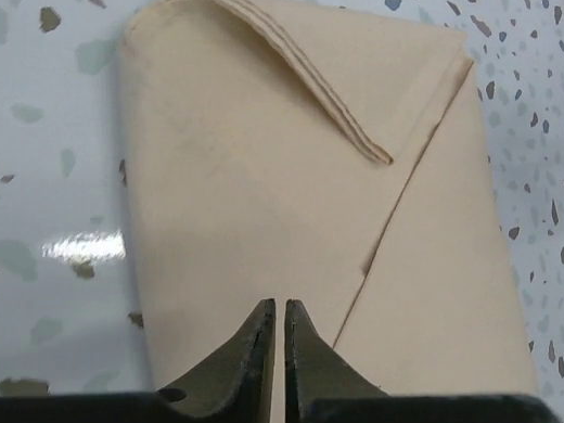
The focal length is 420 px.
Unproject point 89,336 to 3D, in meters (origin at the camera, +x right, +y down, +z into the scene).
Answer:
(-0.089, 0.058, 0.197)

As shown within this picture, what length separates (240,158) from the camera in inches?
9.71

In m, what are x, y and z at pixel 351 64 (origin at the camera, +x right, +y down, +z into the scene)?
(0.043, -0.090, 0.262)

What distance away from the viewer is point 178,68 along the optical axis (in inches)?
9.31

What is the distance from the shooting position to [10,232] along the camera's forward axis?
188 mm

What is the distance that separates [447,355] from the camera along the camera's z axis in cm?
30.2

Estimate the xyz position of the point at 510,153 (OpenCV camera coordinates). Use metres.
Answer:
(0.214, -0.055, 0.387)

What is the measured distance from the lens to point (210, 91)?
244 mm

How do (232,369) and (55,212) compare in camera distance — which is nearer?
(232,369)

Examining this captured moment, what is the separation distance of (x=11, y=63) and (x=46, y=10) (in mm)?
32

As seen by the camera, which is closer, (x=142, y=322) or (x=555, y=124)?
(x=142, y=322)

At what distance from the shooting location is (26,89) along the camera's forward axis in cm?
20.0

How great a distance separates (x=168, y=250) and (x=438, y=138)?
227mm

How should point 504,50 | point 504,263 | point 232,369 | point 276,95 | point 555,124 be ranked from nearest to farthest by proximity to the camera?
1. point 232,369
2. point 276,95
3. point 504,263
4. point 504,50
5. point 555,124

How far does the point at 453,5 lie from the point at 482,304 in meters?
0.260

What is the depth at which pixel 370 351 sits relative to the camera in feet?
0.877

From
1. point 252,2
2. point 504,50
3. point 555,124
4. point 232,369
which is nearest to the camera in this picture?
point 232,369

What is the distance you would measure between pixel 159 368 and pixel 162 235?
2.56 inches

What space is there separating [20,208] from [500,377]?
351 mm

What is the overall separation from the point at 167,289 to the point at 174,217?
0.120 ft

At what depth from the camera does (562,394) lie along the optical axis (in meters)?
0.385

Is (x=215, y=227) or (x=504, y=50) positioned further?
(x=504, y=50)

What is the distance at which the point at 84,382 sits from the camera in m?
0.193
